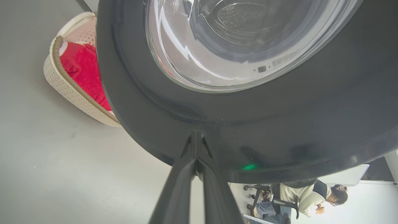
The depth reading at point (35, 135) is 335 millimetres.
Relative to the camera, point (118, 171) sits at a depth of 513 millimetres.
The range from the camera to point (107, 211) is 453 millimetres.
